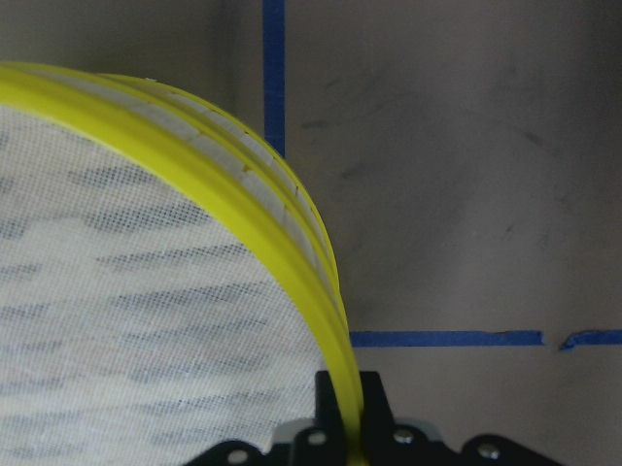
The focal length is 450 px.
**the point at (120, 396) further from lens than the yellow-rimmed steamer tray near (224, 165)
(yes/no)**
Yes.

**Estimate how far from the lens the point at (155, 304) is. Roughly is fine. Write numbers in words.**
Eighteen centimetres.

**Estimate, in the real 3D scene, the distance from the yellow-rimmed steamer tray near (224, 165) to the point at (155, 304). Roughly is fine. Write numbers in words.**
Eight centimetres.

**What's the distance to the point at (258, 412) from the camera position? Roughly is fine. Write numbers in words.**
Eighteen centimetres.

**Looking at this photo, would you say the point at (279, 298) is nearer to the camera than the point at (581, 347)? (yes/no)**
Yes.

